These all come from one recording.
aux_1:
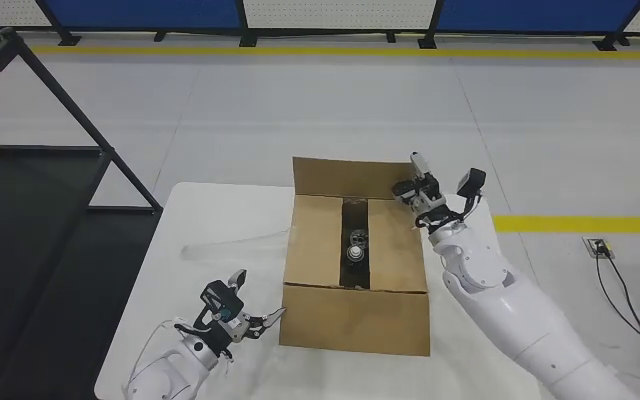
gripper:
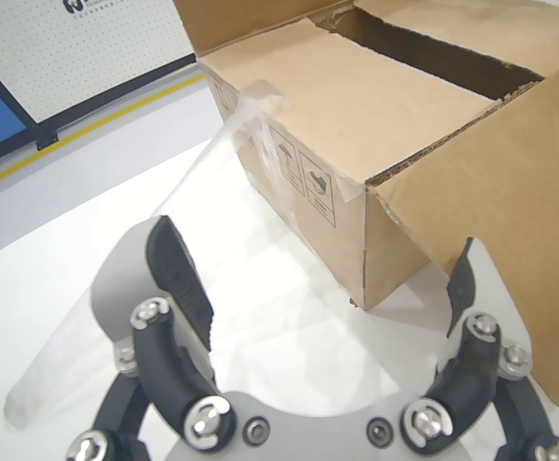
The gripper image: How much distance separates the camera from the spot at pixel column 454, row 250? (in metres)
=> ~0.117 m
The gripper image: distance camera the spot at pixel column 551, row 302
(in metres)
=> ~0.112 m
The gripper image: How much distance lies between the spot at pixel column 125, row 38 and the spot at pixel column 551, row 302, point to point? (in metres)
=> ~2.477 m
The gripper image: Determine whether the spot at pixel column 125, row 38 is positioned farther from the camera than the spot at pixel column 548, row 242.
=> yes
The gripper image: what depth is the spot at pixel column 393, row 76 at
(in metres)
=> ~0.182 m
